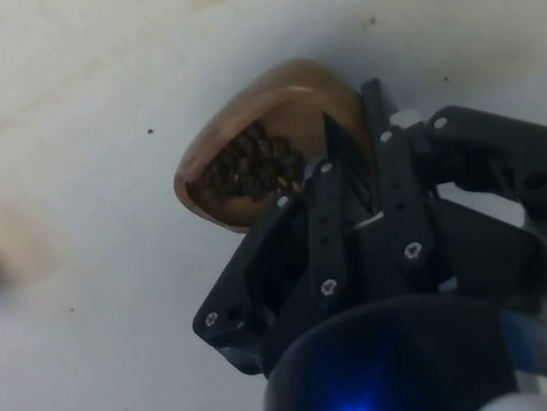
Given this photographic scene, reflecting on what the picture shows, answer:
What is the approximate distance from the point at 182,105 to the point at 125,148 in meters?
0.05

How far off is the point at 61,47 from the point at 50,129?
0.200 ft

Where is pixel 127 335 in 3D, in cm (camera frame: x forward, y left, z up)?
(52.7, 11.8, -10.5)

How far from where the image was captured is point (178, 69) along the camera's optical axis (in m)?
0.34

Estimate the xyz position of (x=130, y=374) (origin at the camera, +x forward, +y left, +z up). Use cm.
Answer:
(57.0, 12.4, -14.7)

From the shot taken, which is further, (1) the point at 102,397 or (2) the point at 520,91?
(1) the point at 102,397

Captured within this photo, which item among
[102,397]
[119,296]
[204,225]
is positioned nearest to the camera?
[204,225]

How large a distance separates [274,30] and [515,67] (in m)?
0.11

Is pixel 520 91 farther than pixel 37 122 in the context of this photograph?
No

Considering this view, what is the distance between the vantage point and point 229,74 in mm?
331

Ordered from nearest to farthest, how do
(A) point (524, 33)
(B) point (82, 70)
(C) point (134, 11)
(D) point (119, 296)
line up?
(A) point (524, 33) → (C) point (134, 11) → (B) point (82, 70) → (D) point (119, 296)

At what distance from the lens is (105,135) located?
1.245 ft

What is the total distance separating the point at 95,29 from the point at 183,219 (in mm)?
134

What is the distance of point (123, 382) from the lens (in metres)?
0.58

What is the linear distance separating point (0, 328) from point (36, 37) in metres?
0.31

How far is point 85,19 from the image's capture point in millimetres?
327

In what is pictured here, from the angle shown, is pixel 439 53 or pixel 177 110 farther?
pixel 177 110

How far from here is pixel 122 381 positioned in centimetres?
58.3

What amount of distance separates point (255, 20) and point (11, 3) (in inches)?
4.95

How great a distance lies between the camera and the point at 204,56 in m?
0.33

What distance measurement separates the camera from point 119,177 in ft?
1.32

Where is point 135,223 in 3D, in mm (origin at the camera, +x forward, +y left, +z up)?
(428, 90, -12)

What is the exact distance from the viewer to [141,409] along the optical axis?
611 millimetres
